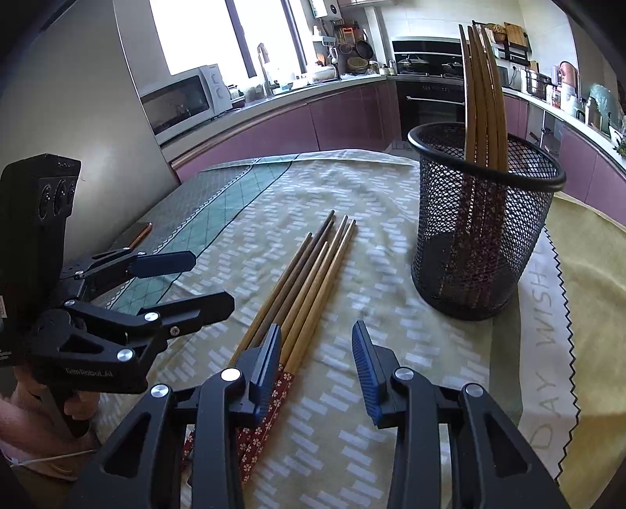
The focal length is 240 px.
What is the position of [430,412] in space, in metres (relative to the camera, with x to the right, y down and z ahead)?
(0.034, 0.042, 0.056)

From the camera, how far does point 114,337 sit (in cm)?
8.2

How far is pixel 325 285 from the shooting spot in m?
0.165

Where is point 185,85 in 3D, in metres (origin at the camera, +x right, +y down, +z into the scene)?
(-0.472, -0.677, 0.586)

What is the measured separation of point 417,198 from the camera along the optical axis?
0.220 metres

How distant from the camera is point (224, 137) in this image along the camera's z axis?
0.631m

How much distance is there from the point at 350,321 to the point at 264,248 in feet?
0.361

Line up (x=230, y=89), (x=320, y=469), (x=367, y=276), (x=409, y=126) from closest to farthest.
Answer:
(x=320, y=469) → (x=367, y=276) → (x=230, y=89) → (x=409, y=126)

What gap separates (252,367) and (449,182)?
0.111m

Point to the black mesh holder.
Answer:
(481, 219)

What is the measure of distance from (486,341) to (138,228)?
0.470m

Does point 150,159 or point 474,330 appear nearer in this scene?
point 474,330

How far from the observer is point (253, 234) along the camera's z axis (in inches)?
9.22

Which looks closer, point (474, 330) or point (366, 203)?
point (474, 330)

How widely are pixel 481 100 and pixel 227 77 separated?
5.612 feet

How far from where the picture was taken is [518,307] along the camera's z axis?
117mm

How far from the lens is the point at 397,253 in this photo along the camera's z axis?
0.175m

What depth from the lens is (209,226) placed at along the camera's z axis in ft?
0.889
